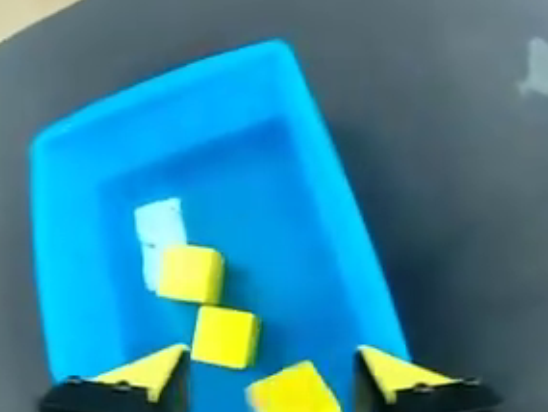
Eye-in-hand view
Q1. Considering only horizontal position, should the yellow block at (189, 276) be moved right or left to be centred in the frame?
A1. right

Q2. Picture-wise, does getting the yellow block at (189, 276) to the blue bin at (220, 141) require moving it down or up?
A2. up

Q3. Tell me whether the yellow cube at (224, 335) needs to go down or up in the image to reach the blue bin at (220, 141).
A3. up

Q4. Does the yellow cube at (224, 335) measure under 5 cm across? True or false?
A4. True

